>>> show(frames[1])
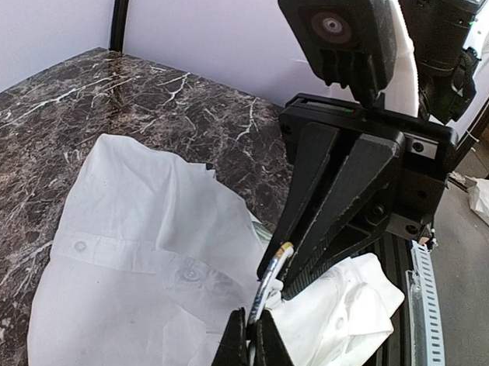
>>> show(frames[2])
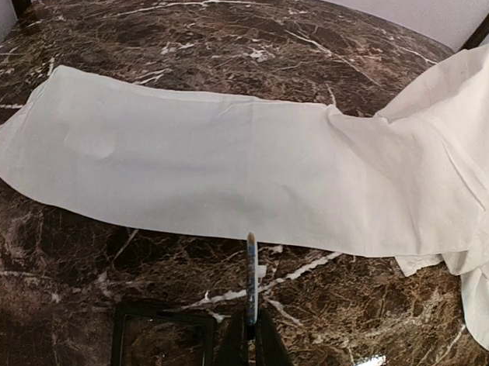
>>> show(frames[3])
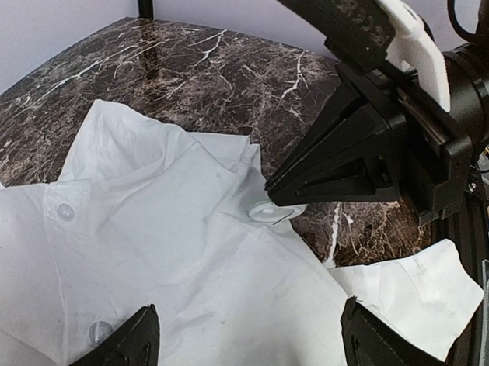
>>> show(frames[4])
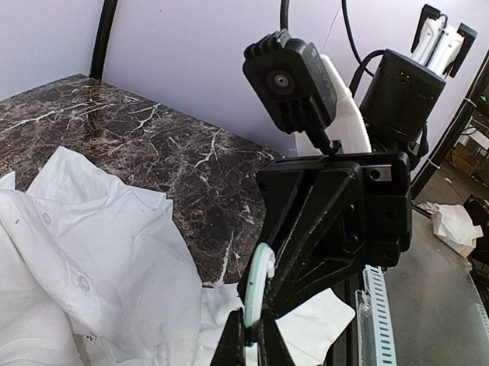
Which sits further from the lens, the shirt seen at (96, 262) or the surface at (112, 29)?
The surface at (112, 29), I'd say.
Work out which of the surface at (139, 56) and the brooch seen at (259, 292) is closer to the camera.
the brooch seen at (259, 292)
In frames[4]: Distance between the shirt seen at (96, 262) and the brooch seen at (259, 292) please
Roughly 8 inches.
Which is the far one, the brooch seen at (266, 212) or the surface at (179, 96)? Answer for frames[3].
I'd go with the surface at (179, 96).
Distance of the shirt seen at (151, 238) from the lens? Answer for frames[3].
It's roughly 6 inches from the lens.
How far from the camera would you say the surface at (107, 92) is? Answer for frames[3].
It's roughly 13 inches from the lens.
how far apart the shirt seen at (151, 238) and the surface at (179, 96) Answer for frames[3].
That's roughly 9 inches.
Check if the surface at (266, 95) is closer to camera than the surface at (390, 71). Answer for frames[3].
no
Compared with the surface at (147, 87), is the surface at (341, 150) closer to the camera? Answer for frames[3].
yes
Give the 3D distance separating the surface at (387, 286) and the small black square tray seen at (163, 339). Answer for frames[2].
Estimated: 8 inches.
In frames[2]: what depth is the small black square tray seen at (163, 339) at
Looks like 6 inches.
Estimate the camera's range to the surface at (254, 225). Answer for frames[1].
The depth is 13 inches.
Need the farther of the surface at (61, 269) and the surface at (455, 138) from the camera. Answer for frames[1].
The surface at (61, 269) is deeper.
